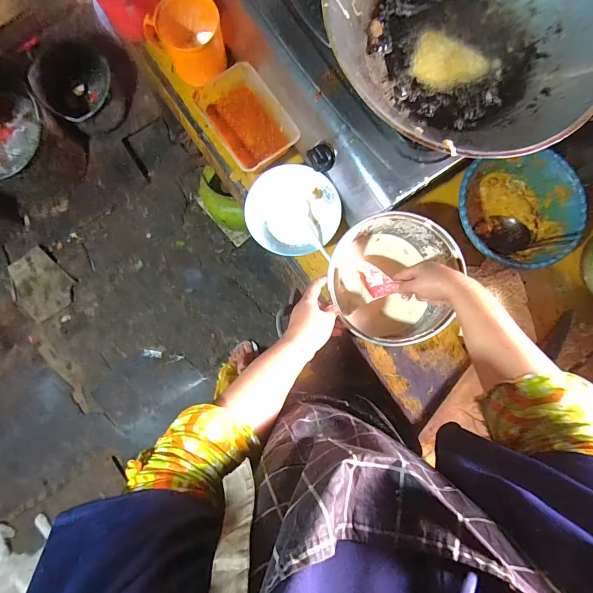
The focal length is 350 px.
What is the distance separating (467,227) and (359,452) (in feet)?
1.584

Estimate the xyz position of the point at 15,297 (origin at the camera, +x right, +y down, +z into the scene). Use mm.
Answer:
(-981, 5, 1233)

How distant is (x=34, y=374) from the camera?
1215mm

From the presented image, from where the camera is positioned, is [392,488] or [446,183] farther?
[446,183]

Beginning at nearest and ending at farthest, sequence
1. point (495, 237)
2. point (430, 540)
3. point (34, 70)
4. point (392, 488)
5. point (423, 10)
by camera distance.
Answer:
point (430, 540) → point (392, 488) → point (423, 10) → point (495, 237) → point (34, 70)

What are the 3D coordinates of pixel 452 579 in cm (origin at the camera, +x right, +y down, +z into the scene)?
(8.2, 14.9, 18.7)

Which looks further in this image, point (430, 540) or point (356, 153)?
point (356, 153)

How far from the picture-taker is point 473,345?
43.1cm

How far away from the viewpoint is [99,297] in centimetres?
125.8

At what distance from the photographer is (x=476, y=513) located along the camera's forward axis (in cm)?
25.7

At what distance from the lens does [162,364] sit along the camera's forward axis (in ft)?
4.068

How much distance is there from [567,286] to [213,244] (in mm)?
1055

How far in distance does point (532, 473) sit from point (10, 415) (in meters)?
1.500

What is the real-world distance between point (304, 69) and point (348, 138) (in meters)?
0.127

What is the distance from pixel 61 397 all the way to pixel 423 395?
1183 millimetres

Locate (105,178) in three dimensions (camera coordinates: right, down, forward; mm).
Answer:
(-707, -437, 1308)

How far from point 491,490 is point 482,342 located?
7.44 inches

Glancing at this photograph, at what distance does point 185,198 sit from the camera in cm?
130.8

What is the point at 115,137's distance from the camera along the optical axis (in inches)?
51.02

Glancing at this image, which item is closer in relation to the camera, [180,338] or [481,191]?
[481,191]

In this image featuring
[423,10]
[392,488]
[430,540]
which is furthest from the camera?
[423,10]

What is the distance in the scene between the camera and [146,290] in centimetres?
127.9

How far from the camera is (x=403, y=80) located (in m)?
0.519
